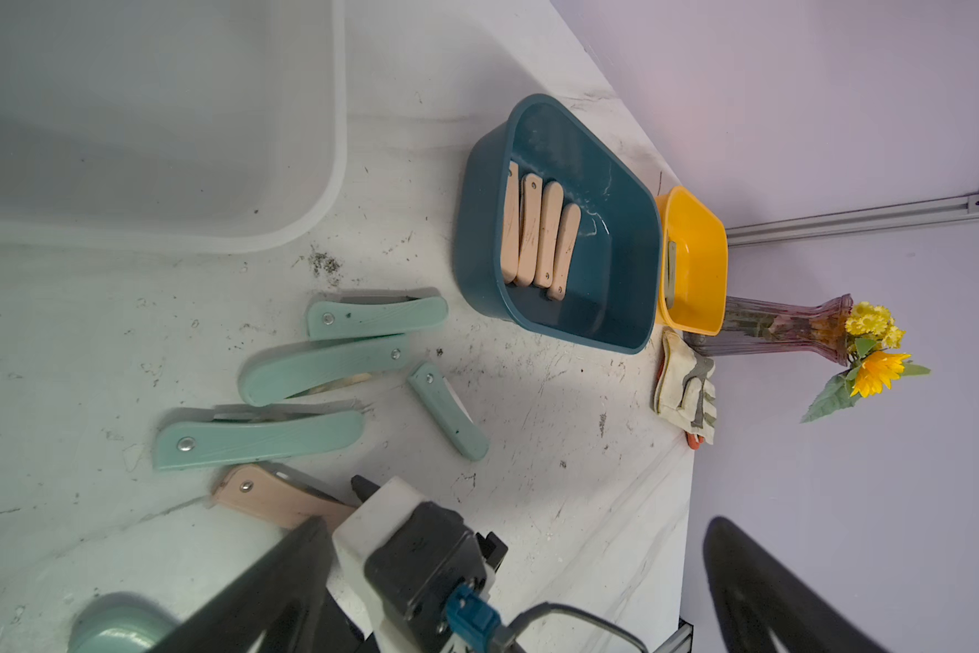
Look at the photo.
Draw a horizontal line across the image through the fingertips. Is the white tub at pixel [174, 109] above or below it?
above
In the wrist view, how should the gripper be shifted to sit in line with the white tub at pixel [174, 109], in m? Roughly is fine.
0.17 to the left, 0.09 up
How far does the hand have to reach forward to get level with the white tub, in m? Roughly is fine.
0.14
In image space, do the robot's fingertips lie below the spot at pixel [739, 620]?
no
